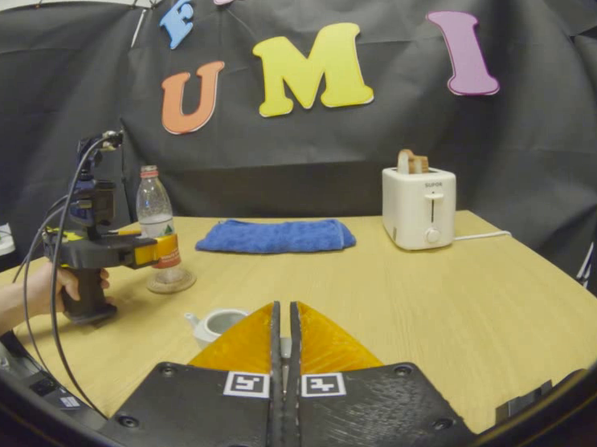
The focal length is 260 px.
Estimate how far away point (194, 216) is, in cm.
107.9
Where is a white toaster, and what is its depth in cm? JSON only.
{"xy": [417, 193], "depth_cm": 45.5}
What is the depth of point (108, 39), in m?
0.959
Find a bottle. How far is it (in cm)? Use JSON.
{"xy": [170, 279], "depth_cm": 41.3}
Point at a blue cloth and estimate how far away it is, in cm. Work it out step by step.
Position in the image: (235, 235)
Edge pixels: (206, 236), (353, 236)
Span in the image = 353 - 206 = 147 px
Real span ≈ 35.6 cm
Depth = focal length × real span / span in the image = 260 × 35.6 / 147 = 63.0 cm
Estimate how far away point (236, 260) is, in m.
0.535
